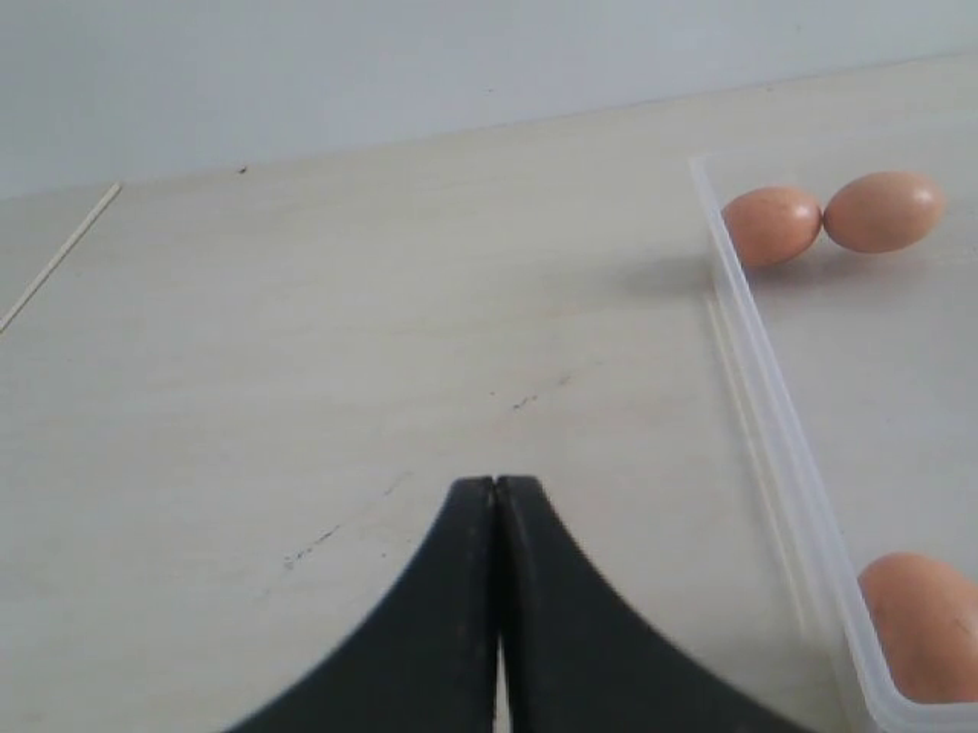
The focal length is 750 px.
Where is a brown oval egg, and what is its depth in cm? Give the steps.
Pixel: (884, 213)
Edges: (884, 173), (884, 251)
Size in pixels = 251 − 173 = 78 px
Physical size ≈ 4.0 cm
Depth = focal length × physical size / size in pixels = 750 × 4.0 / 78 = 38.5 cm
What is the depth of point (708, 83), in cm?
63.7
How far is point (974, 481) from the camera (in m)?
0.295
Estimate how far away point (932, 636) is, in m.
0.219
